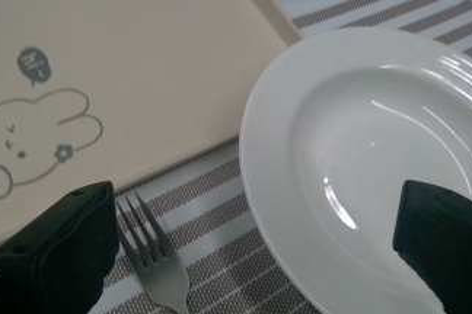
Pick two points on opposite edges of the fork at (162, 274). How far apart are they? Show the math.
True size ≈ 2.3 cm
Edge pixels: (142, 285), (182, 265)
Size in pixels = √((182 - 142)² + (285 - 265)²) = 45 px
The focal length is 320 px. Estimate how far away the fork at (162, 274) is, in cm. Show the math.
Distance = focal length × true size / size in pixels = 320 × 2.3 / 45 = 16.4 cm
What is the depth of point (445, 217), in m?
0.08
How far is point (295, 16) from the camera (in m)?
0.27
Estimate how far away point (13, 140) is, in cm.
19.2
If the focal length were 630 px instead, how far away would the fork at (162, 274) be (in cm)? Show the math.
Distance = focal length × true size / size in pixels = 630 × 2.3 / 45 = 32.2 cm
